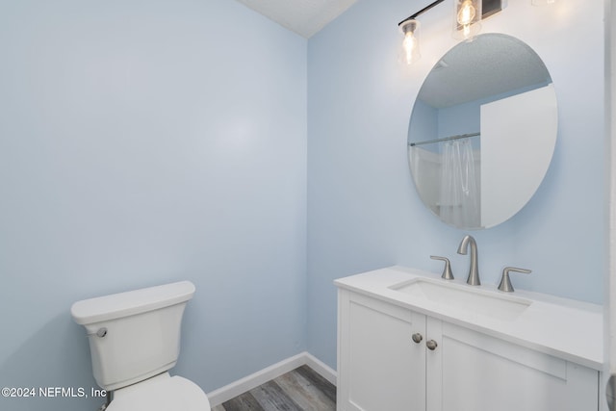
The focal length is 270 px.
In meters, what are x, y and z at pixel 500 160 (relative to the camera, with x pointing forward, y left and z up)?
(1.16, -0.82, 0.19)

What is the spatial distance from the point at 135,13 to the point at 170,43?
195mm

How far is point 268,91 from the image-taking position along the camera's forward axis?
194cm

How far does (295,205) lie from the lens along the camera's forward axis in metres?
2.11

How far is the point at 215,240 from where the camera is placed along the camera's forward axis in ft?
5.57

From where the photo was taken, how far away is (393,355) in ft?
3.53

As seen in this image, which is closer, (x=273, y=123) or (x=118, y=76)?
(x=118, y=76)

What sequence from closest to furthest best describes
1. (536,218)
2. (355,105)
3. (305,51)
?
(536,218) < (355,105) < (305,51)

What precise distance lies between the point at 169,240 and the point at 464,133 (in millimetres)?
1633

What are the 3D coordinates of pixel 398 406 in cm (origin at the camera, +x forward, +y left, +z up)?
(106, -36, -79)

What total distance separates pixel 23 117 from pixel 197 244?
0.95m

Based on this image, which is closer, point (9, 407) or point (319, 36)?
point (9, 407)

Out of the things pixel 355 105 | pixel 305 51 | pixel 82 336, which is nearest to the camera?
pixel 82 336

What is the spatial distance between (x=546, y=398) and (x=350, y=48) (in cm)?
193

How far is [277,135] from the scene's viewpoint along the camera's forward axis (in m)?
1.99

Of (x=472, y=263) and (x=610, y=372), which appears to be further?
(x=472, y=263)

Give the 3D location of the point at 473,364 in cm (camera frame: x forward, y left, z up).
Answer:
(85, -52, -50)

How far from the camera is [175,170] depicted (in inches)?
61.0

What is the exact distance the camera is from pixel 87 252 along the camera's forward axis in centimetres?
130

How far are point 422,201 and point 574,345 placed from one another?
2.68 ft

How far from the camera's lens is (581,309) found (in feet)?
3.03

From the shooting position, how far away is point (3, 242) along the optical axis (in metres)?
1.13

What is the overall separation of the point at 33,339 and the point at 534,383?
1875 mm
